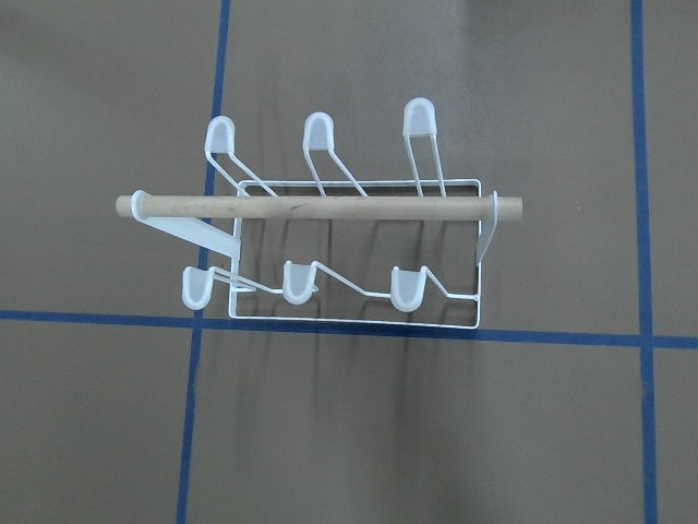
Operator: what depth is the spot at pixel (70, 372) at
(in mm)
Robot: About 506 mm
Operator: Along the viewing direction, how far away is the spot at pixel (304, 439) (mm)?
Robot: About 456 mm
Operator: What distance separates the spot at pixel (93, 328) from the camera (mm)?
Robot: About 508 mm
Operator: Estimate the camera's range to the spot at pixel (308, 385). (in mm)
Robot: About 461 mm
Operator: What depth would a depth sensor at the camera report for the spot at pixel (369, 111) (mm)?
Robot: About 486 mm
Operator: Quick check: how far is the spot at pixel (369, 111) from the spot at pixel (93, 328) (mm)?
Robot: About 349 mm
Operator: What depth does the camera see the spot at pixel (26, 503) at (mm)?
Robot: About 495 mm
